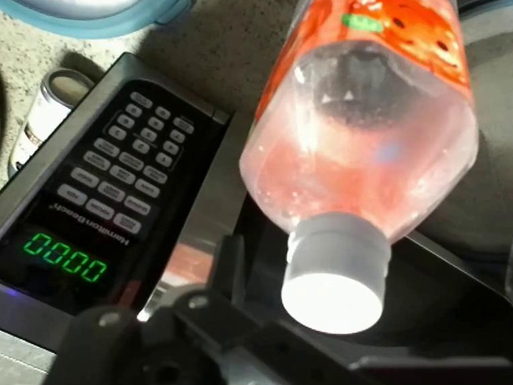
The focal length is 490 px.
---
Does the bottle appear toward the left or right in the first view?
right

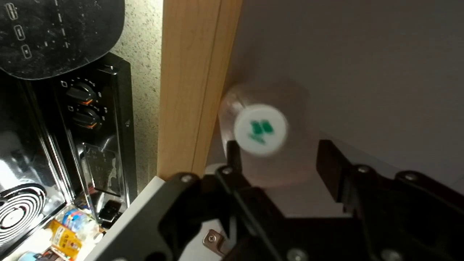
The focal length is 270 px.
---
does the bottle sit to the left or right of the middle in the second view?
left

